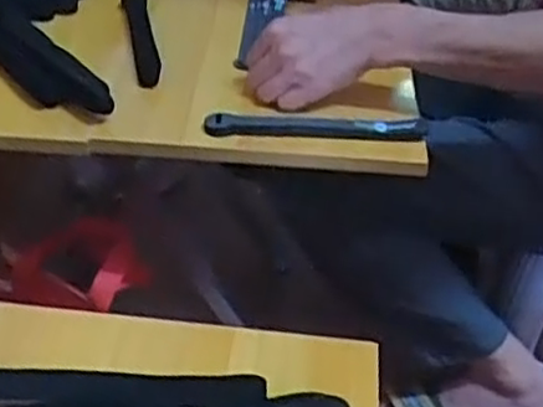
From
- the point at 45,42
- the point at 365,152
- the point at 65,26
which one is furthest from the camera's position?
the point at 65,26

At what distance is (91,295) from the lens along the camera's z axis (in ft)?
2.776

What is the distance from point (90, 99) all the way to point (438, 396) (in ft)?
1.938

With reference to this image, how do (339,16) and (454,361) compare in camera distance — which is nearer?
(339,16)

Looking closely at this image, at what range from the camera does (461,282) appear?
3.293 ft

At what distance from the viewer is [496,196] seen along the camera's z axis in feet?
3.103

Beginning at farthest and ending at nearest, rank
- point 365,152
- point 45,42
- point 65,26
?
1. point 65,26
2. point 45,42
3. point 365,152

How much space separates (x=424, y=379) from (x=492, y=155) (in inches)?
11.84

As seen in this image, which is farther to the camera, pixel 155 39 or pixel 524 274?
pixel 524 274

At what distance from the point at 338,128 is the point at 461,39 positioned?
137 mm

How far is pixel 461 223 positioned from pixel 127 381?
59.6 cm

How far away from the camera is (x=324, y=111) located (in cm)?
74.8

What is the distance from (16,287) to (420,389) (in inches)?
20.34

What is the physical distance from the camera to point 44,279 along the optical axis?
2.797ft

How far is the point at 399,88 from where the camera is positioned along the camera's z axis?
2.638ft

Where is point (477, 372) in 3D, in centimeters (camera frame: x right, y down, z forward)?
(25.7, 21.1, 98.7)

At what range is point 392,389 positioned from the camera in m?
1.040

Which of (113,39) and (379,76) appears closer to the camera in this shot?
(379,76)

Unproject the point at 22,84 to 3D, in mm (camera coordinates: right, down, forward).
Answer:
(-234, -112, 767)

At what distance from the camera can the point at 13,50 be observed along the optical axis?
2.617 ft

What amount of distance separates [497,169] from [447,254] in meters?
0.134

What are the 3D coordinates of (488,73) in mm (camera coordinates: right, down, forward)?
(200, -119, 730)

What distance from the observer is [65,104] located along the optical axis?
73.1 cm
